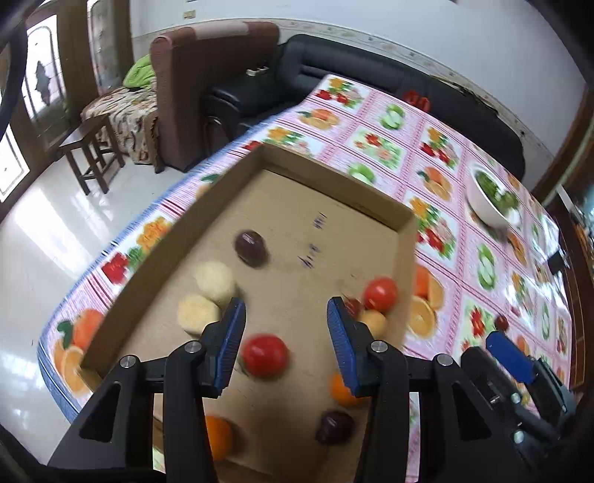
Query: need distance the spot at x=327, y=213 to the spot at x=320, y=97
A) 0.134 m
B) 0.087 m
C) 0.206 m
D) 0.317 m
Result: D
Query: When you look at this picture and think about how far things are from the camera, which would you say is nearer, the spot at x=113, y=382 or the spot at x=228, y=301?
A) the spot at x=228, y=301
B) the spot at x=113, y=382
Result: B
Query: Looking at this photo, what's the depth of the spot at x=327, y=213?
A) 0.254 m
B) 0.482 m
Result: A
